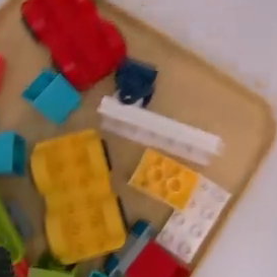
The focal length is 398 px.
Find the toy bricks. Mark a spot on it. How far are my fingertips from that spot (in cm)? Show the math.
Where the fingertips would meet: pixel (167, 267), depth ≈ 9.5 cm
Toy bricks: pixel (75, 191), depth ≈ 31.0 cm
Ahead = object depth − fingertip depth = 31.0 − 9.5 = 21.5 cm
Right of the fingertips ≈ -7.1 cm
Down from the fingertips ≈ 1.8 cm
Distance = √(ahead² + right² + down²) = √(21.5² + (-7.1)² + 1.8²) = 22.7 cm
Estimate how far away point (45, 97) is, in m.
0.321
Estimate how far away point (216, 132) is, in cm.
34.8
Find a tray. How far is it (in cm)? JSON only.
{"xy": [230, 115], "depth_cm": 35.2}
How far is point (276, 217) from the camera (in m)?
0.335
